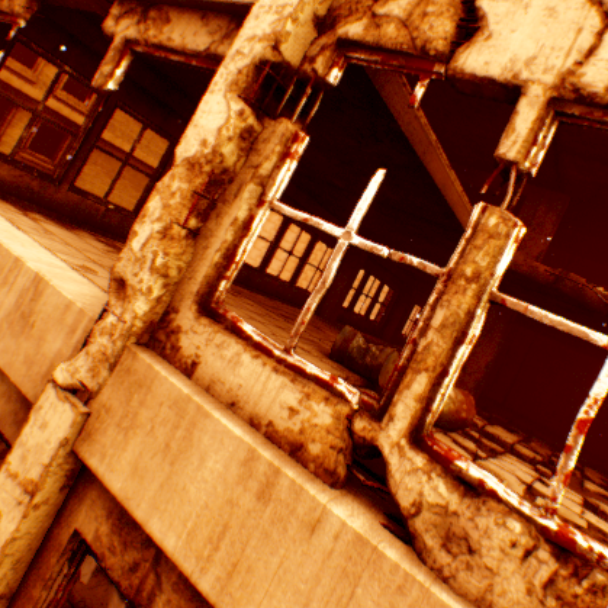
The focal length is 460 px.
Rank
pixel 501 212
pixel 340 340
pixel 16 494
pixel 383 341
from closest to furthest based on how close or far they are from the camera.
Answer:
1. pixel 501 212
2. pixel 16 494
3. pixel 340 340
4. pixel 383 341

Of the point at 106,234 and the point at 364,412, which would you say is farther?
the point at 106,234

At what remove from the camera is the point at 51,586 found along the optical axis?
3.06 m

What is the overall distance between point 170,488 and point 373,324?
1513 centimetres

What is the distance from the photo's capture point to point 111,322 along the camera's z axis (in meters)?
3.00

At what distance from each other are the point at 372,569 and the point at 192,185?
224 cm

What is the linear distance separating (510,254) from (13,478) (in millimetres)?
3081

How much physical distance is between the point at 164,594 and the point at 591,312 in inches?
337

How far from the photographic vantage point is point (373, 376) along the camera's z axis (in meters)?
6.22

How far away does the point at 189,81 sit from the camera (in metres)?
6.76

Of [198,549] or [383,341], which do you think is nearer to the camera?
[198,549]

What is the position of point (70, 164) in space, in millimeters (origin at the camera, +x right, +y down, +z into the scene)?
(-3415, -2109, 7213)

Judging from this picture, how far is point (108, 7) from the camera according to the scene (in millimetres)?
4625

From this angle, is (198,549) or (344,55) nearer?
(198,549)

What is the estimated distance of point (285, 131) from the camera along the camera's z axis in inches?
113

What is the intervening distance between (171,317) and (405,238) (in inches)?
318

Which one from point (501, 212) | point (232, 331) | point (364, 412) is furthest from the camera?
point (232, 331)

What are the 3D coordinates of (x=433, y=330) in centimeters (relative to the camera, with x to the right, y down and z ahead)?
(61, 11, 211)

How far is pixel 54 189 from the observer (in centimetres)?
717

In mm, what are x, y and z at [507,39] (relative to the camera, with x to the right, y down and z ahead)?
(1069, -1389, 2209)

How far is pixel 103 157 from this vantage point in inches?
952

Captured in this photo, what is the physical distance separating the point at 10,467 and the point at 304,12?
3284mm

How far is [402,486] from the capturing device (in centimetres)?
204
